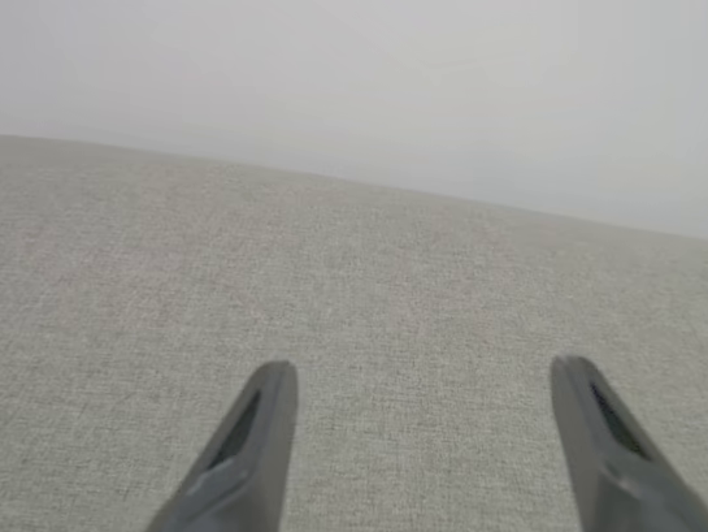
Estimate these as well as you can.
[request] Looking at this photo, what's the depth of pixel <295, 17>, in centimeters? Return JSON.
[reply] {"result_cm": 56.2}
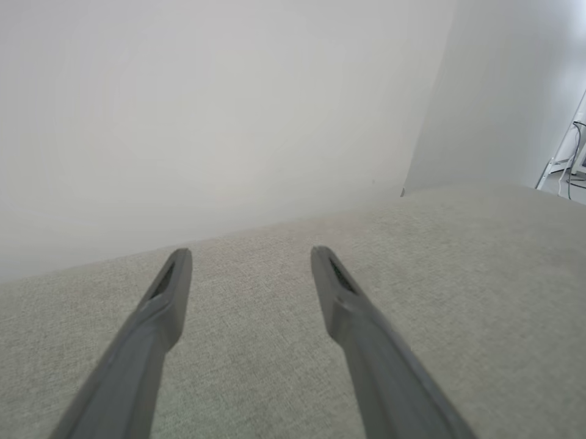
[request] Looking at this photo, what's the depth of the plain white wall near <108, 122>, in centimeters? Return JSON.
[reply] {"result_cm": 31.8}
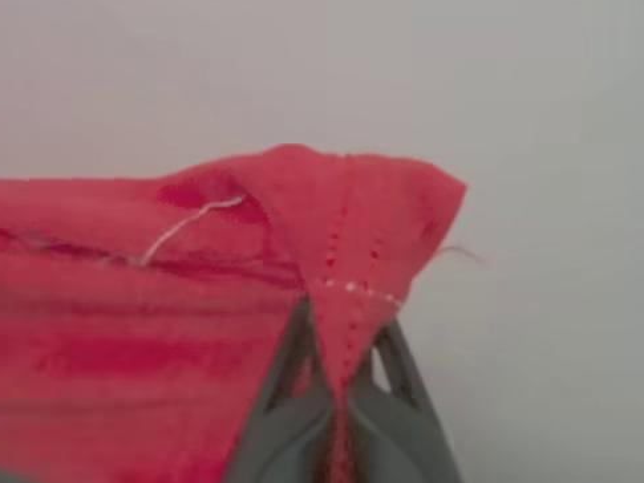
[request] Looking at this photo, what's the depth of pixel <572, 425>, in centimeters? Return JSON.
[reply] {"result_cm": 42.8}
